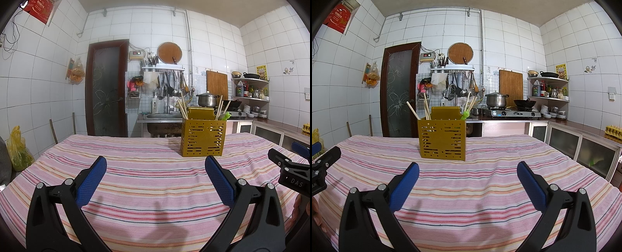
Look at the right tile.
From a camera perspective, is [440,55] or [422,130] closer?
[422,130]

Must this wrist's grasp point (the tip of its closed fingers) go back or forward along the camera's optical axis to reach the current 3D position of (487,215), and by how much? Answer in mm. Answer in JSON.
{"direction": "forward", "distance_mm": 31}

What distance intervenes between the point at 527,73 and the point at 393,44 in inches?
90.11

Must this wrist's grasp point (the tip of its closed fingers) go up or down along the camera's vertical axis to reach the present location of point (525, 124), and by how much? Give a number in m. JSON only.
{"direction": "up", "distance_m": 0.074}

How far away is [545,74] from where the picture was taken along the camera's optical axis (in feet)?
4.718

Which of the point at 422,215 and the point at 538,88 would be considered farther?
the point at 538,88

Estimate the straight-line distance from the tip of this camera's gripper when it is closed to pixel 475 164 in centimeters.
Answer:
22.1

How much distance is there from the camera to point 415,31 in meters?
1.304

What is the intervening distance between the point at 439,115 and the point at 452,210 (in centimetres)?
32.1

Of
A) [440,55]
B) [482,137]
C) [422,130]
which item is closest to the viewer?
[422,130]

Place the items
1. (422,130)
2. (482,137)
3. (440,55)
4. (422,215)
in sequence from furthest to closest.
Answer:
(440,55) → (482,137) → (422,130) → (422,215)

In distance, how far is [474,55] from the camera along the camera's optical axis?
60.63 inches

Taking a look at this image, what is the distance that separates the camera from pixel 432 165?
32.6 cm

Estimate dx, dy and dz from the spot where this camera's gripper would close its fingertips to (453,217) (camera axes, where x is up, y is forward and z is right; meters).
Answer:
(-0.114, 0.028, -0.024)

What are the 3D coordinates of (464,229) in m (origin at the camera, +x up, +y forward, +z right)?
(-0.155, 0.131, -0.005)

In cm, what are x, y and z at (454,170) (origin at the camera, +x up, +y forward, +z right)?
(-11.5, 30.4, -3.6)

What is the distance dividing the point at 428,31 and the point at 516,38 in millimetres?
1496

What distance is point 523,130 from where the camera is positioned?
4.371ft

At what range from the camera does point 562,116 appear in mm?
1397

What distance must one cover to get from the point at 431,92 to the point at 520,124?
4.021ft

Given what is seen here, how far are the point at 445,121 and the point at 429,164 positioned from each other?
0.447 ft

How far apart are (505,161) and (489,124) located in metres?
0.874

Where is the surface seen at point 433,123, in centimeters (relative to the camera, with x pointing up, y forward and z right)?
(1.3, 34.9, -10.3)

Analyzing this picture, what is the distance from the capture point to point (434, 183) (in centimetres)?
24.5

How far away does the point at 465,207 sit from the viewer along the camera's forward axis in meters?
0.182

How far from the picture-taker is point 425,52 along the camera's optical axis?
141.9 cm
